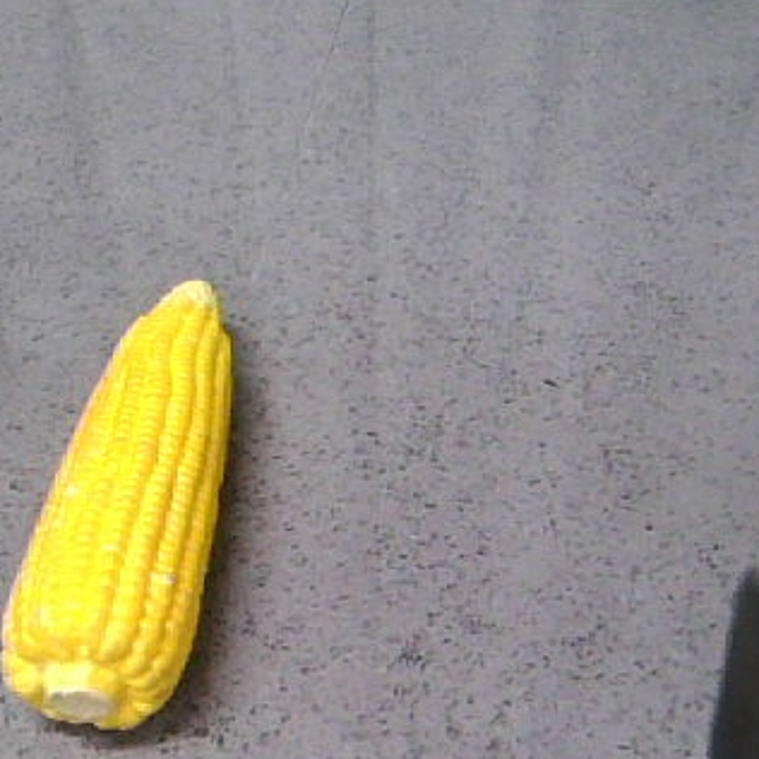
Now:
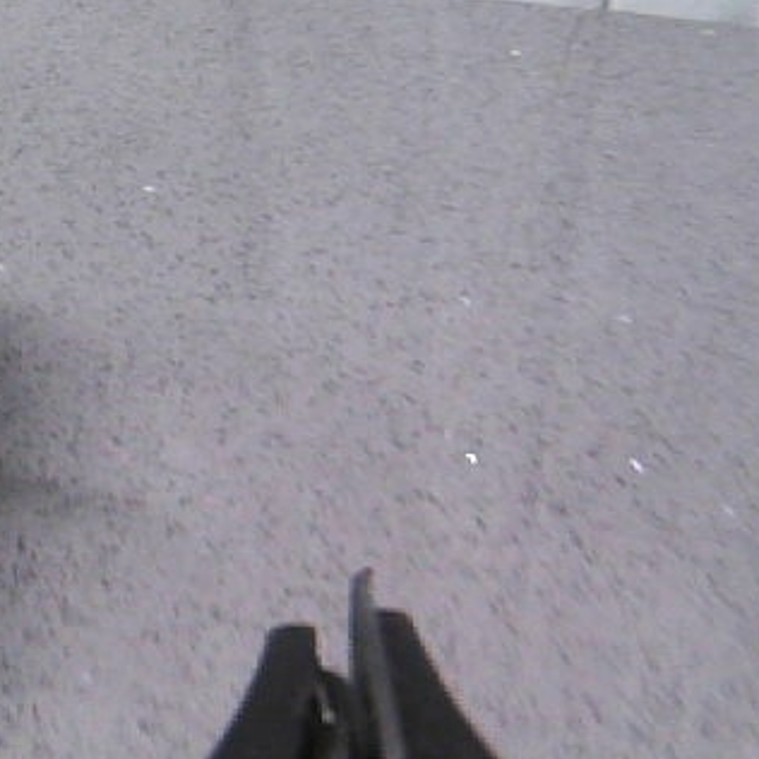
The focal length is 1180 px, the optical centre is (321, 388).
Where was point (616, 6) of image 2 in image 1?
out of view
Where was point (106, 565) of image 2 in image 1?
out of view
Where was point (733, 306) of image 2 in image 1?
[479, 175]
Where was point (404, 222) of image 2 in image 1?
[211, 139]
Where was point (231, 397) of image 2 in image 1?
[71, 267]
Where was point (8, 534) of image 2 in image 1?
out of view
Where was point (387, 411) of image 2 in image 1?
[204, 266]
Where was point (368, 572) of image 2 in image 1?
hidden
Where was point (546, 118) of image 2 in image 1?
[326, 61]
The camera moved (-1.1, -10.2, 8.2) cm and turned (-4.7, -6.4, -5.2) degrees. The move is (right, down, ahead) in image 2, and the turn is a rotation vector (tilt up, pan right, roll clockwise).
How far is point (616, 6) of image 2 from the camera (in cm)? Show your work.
Match in image 1: out of view, so can't triangulate
Estimated depth ≈ 60.1 cm
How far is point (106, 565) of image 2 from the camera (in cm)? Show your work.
Match in image 1: out of view, so can't triangulate
Estimated depth ≈ 36.8 cm
